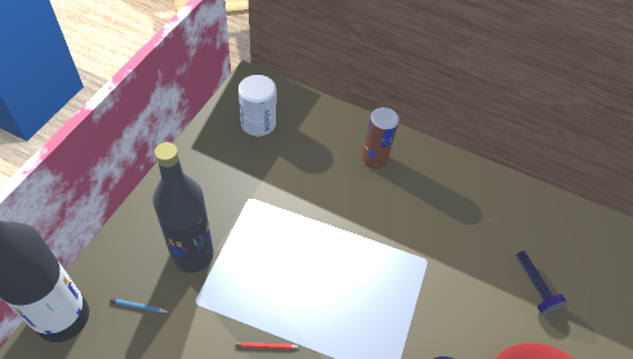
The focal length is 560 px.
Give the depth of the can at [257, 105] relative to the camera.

roughly 108.7 cm

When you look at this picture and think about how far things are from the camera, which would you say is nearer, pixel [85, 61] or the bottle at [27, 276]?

the bottle at [27, 276]

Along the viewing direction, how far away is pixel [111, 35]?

roughly 250.9 cm

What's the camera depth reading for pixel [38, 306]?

roughly 78.5 cm

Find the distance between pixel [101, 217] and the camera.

roughly 108.7 cm

